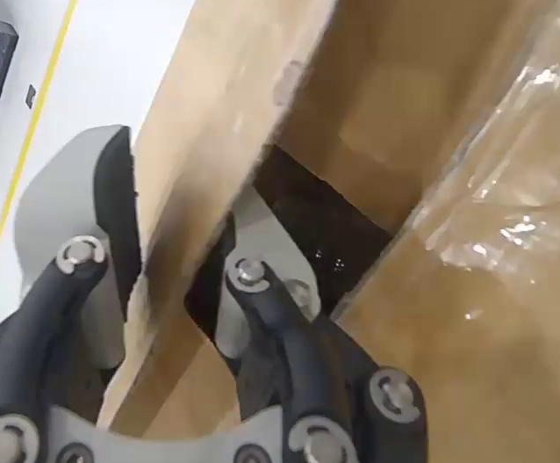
camera-to-surface at x=394, y=395 distance ... 8.4 centimetres
distance from camera to the surface at x=237, y=256 ... 9.6 centimetres
distance from camera to the surface at x=174, y=451 ... 6.6 centimetres
estimated depth of the surface at x=115, y=47 ... 157.6 centimetres
the surface at x=393, y=389 distance from viewpoint ... 8.5 centimetres
